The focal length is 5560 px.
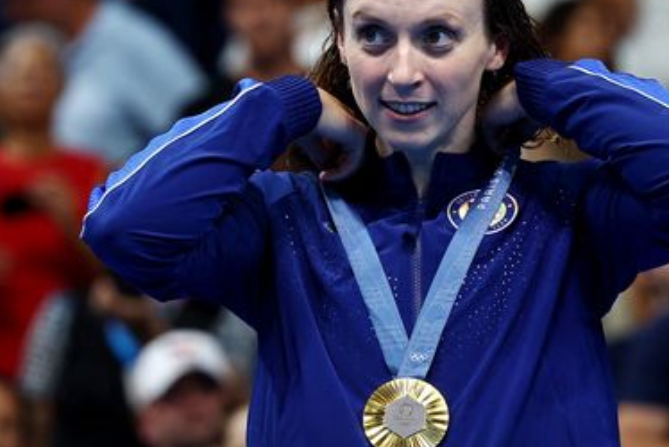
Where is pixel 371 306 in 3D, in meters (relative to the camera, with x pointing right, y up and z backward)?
(0.05, -0.12, -8.11)

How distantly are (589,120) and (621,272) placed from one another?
289mm

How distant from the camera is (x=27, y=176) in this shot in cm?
1871

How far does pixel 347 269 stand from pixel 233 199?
0.75 feet

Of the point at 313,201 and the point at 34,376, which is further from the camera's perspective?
the point at 34,376

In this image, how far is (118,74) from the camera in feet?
67.3

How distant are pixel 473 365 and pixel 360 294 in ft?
0.71

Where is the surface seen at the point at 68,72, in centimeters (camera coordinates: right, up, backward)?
(-99, 56, -2075)

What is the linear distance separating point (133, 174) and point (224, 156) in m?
0.14

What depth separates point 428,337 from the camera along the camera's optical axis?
805 cm

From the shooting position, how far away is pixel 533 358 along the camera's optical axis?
803 cm

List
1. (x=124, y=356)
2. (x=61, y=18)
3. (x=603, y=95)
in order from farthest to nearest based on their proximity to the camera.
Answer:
1. (x=61, y=18)
2. (x=124, y=356)
3. (x=603, y=95)

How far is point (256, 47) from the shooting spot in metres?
20.0

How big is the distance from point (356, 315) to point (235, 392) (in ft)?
28.5

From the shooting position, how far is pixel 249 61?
2020cm

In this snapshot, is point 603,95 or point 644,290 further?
point 644,290

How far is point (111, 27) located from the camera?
819 inches

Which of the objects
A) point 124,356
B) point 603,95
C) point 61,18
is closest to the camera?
point 603,95

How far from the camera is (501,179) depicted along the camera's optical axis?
835cm

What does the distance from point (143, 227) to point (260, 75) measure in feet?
38.1

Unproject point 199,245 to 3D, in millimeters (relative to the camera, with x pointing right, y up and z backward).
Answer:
(-199, -33, -8204)

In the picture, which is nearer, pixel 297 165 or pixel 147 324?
pixel 297 165

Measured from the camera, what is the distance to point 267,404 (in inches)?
324
